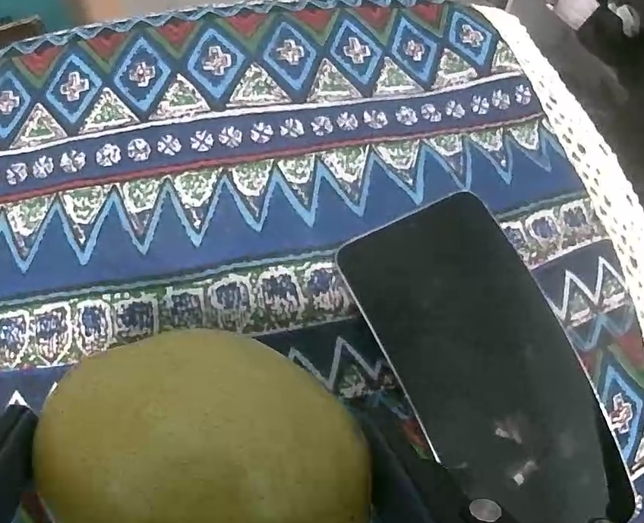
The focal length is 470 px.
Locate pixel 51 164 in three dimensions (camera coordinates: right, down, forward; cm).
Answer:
(-11.9, -4.6, 18.2)

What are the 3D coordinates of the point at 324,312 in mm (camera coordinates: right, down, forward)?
(1, 19, 178)

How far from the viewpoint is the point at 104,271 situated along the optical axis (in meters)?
0.171

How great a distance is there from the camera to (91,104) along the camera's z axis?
19.3 cm

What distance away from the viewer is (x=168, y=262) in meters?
0.178

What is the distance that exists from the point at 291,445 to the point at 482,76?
0.217m

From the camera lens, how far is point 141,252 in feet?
0.582

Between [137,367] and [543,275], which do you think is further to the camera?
[543,275]

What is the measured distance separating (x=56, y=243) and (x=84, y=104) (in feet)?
0.233

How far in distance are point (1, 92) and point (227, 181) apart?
12.6 cm

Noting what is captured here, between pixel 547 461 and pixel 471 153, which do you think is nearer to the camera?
pixel 547 461

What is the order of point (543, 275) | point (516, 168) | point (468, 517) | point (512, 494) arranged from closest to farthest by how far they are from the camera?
1. point (468, 517)
2. point (512, 494)
3. point (543, 275)
4. point (516, 168)

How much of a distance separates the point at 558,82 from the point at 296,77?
15.4 cm

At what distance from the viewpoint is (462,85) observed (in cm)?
22.9

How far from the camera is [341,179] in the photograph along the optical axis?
20.5cm

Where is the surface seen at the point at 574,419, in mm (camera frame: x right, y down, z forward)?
(104, 57, 159)

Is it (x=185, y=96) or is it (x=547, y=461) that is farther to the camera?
(x=185, y=96)

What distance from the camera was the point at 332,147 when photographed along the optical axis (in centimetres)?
21.1

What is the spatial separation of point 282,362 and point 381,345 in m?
0.073

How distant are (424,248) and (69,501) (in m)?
0.152

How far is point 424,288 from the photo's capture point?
0.178 metres

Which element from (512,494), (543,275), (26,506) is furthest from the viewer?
(543,275)

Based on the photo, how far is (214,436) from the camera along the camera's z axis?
3.25 inches
